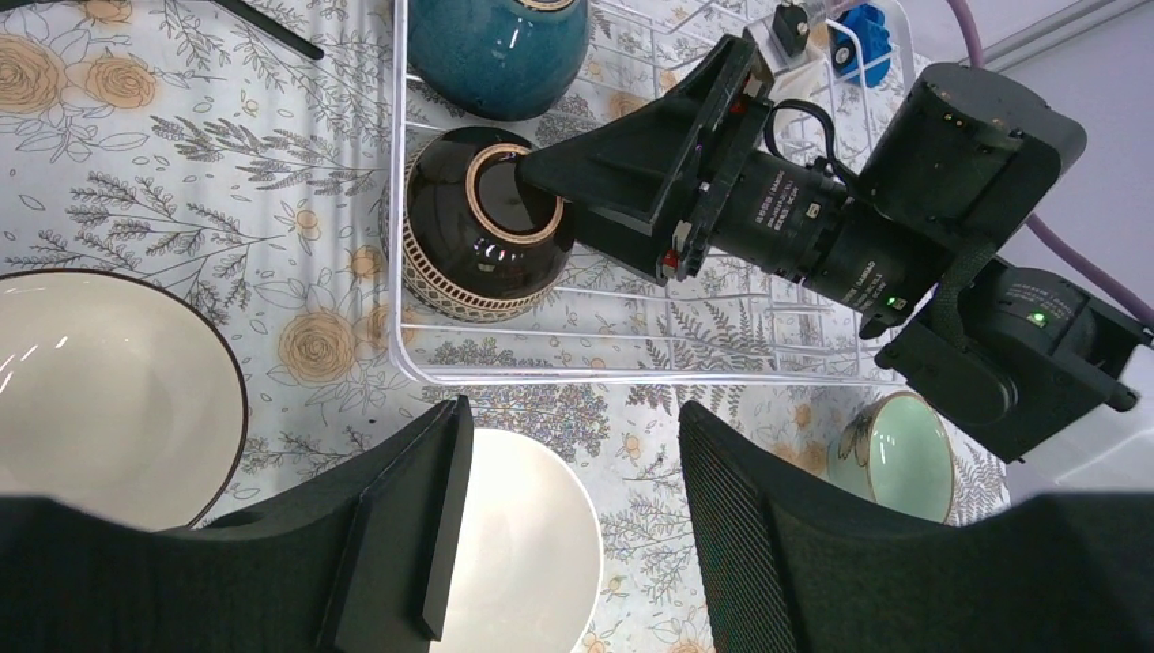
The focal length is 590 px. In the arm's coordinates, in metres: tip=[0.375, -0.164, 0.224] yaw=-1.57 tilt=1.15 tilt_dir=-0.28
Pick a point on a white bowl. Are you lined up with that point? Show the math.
White bowl: pixel (121, 381)
Going straight down, the gripper lands at: (380, 431)
Gap right in the picture: about -0.119 m
Gap up in the picture: about 0.021 m
Picture right, in the arm's axes = (cos(yaw), sin(yaw)) = (cos(-1.57), sin(-1.57)) = (0.001, -1.000)
Picture up, in the arm's axes = (-sin(yaw), cos(yaw)) = (1.000, 0.001)
Move = gap right * picture right + gap up * picture up = -0.119 * (0.001, -1.000) + 0.021 * (1.000, 0.001) = (0.021, 0.119) m
Target = tip + move = (0.375, -0.164) + (0.021, 0.119) = (0.396, -0.045) m
Distance to move = sqrt(0.021^2 + 0.119^2) = 0.121 m
Lined up (within 0.02 m)? 0.121 >= 0.02, so no
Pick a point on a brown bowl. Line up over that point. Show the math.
Brown bowl: pixel (486, 238)
Going straight down, the gripper lands at: (380, 431)
Gap right in the picture: about 0.024 m
Gap up in the picture: about 0.090 m
Picture right, in the arm's axes = (cos(yaw), sin(yaw)) = (cos(-1.57), sin(-1.57)) = (0.001, -1.000)
Picture up, in the arm's axes = (-sin(yaw), cos(yaw)) = (1.000, 0.001)
Move = gap right * picture right + gap up * picture up = 0.024 * (0.001, -1.000) + 0.090 * (1.000, 0.001) = (0.090, -0.024) m
Target = tip + move = (0.375, -0.164) + (0.090, -0.024) = (0.465, -0.188) m
Distance to move = sqrt(0.090^2 + (-0.024)^2) = 0.093 m
Already lined up (within 0.02 m)? 0.093 >= 0.02, so no
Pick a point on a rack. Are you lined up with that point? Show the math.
Rack: pixel (731, 327)
Going straight down, the gripper lands at: (380, 431)
Gap right in the picture: about 0.271 m
Gap up in the picture: about 0.089 m
Picture right, in the arm's axes = (cos(yaw), sin(yaw)) = (cos(-1.57), sin(-1.57)) = (0.001, -1.000)
Picture up, in the arm's axes = (-sin(yaw), cos(yaw)) = (1.000, 0.001)
Move = gap right * picture right + gap up * picture up = 0.271 * (0.001, -1.000) + 0.089 * (1.000, 0.001) = (0.089, -0.271) m
Target = tip + move = (0.375, -0.164) + (0.089, -0.271) = (0.464, -0.435) m
Distance to move = sqrt(0.089^2 + (-0.271)^2) = 0.285 m
Lined up (within 0.02 m)? 0.285 >= 0.02, so no
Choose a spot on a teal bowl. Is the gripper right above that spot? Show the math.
Teal bowl: pixel (494, 48)
Going straight down, the gripper lands at: (380, 431)
Gap right in the picture: about 0.028 m
Gap up in the picture: about 0.202 m
Picture right, in the arm's axes = (cos(yaw), sin(yaw)) = (cos(-1.57), sin(-1.57)) = (0.001, -1.000)
Picture up, in the arm's axes = (-sin(yaw), cos(yaw)) = (1.000, 0.001)
Move = gap right * picture right + gap up * picture up = 0.028 * (0.001, -1.000) + 0.202 * (1.000, 0.001) = (0.202, -0.028) m
Target = tip + move = (0.375, -0.164) + (0.202, -0.028) = (0.577, -0.192) m
Distance to move = sqrt(0.202^2 + (-0.028)^2) = 0.204 m
Lined up (within 0.02 m)? 0.204 >= 0.02, so no
